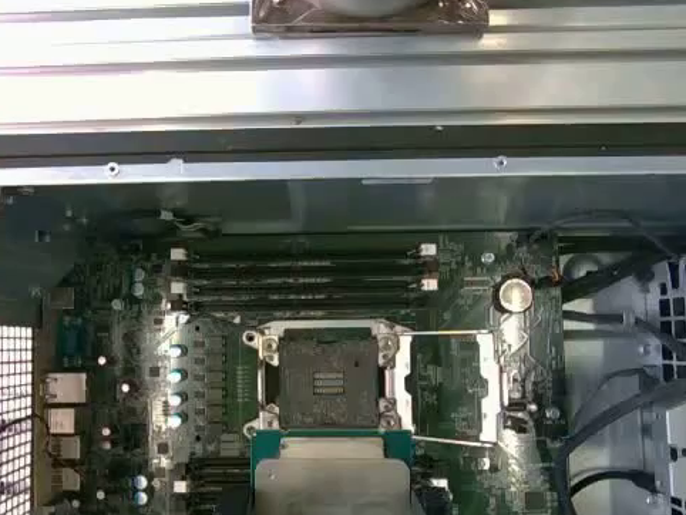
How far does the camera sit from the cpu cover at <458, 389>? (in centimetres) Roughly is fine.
Somewhere near 34 cm.

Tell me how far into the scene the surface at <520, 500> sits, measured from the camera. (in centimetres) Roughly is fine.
I'd estimate 33 cm.

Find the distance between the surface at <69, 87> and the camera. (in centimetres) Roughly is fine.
The depth is 38 cm.

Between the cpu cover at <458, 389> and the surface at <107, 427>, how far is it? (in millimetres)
That's roughly 210 mm.

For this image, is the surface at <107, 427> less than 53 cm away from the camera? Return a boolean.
true

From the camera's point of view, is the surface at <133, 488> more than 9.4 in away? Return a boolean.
true

